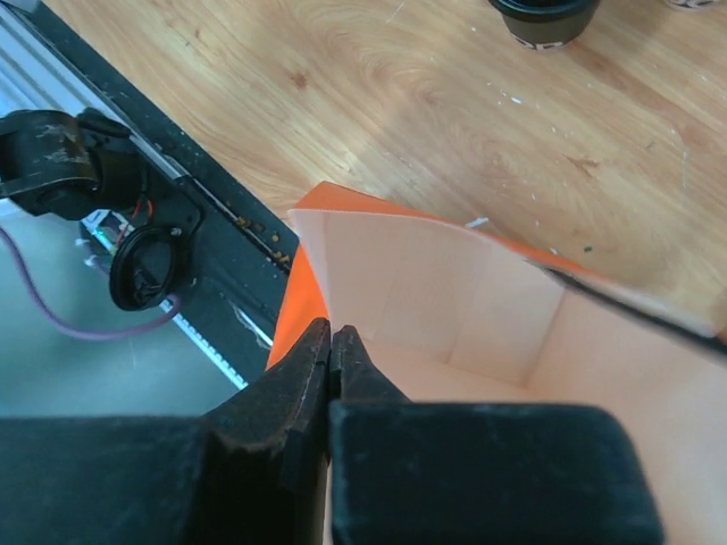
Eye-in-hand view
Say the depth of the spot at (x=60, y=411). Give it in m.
0.599
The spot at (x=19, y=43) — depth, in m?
0.579
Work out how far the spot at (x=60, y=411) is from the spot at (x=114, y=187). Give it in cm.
31.6
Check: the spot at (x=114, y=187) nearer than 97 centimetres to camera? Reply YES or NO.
YES
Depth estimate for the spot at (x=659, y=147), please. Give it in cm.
36.6
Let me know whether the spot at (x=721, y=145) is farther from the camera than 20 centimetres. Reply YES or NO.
YES
